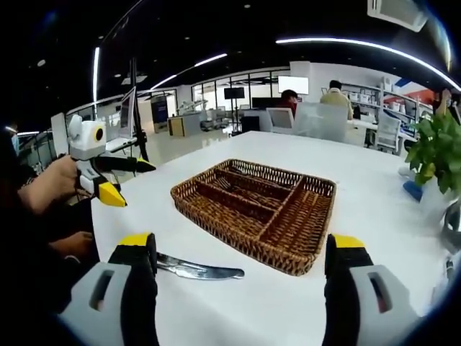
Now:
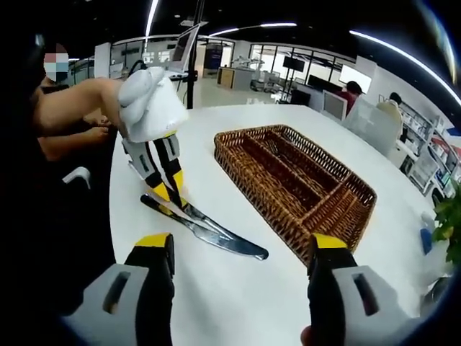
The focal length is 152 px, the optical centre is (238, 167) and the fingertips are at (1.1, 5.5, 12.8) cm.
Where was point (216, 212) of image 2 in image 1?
[189, 254]
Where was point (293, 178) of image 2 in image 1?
[245, 204]
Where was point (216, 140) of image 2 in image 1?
[172, 194]
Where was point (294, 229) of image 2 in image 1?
[255, 246]
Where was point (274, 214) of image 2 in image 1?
[236, 239]
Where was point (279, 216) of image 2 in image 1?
[240, 240]
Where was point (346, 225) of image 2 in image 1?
[313, 223]
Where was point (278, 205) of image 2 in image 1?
[234, 231]
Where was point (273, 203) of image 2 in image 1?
[230, 231]
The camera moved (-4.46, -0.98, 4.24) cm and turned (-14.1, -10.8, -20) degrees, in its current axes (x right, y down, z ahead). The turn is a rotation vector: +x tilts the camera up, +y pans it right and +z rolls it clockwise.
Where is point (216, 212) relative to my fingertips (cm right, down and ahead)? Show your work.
Match in image 1: (189, 254)
Lens distortion: too large to triangulate
Estimated depth: about 24.0 cm
Right of the camera: about -3.6 cm
Down from the camera: about 7.3 cm
Offset = (right, down, depth) - fingertips = (-3.6, 7.3, 24.0) - (1.1, 5.5, 12.8) = (-4.7, 1.8, 11.2) cm
Between the fingers? no
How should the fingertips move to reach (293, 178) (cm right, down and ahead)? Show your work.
Match in image 1: (245, 204)
Lens distortion: too large to triangulate
Estimated depth: about 27.7 cm
Right of the camera: about 10.4 cm
Down from the camera: about 2.1 cm
Offset = (right, down, depth) - fingertips = (10.4, 2.1, 27.7) - (1.1, 5.5, 12.8) = (9.3, -3.4, 14.9) cm
Between the fingers? no
